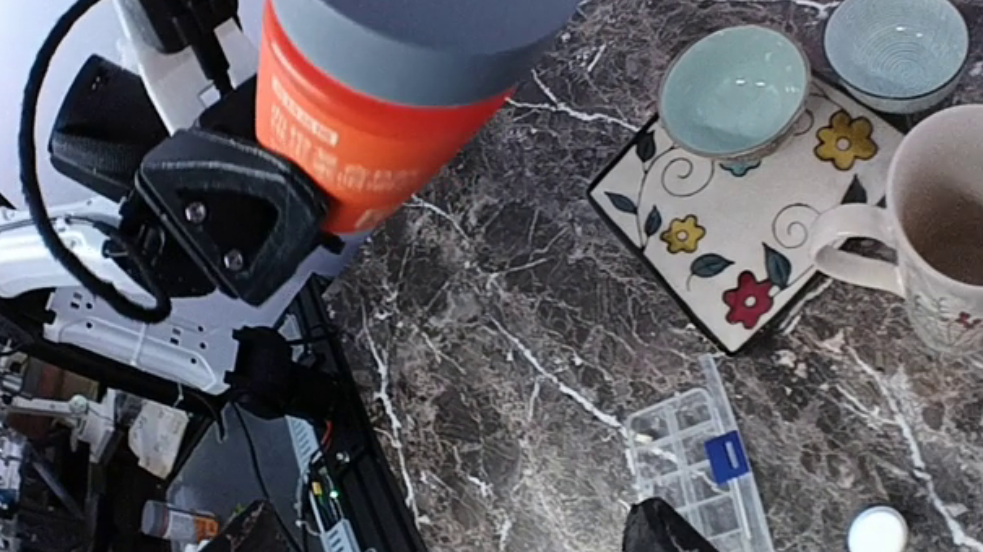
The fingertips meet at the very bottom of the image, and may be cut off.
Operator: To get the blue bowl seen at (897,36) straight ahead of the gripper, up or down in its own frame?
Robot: Up
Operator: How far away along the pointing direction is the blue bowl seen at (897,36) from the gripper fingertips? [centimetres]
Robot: 28.2 centimetres
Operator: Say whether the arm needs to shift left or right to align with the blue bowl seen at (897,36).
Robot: Right
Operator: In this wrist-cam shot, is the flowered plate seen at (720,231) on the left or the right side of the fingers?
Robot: Right
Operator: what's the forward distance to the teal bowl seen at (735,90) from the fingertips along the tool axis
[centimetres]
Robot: 33.8 centimetres
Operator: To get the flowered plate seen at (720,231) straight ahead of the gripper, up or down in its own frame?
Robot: Down
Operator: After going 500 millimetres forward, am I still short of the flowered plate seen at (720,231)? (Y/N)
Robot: N
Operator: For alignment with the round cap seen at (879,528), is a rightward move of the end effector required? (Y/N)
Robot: Y
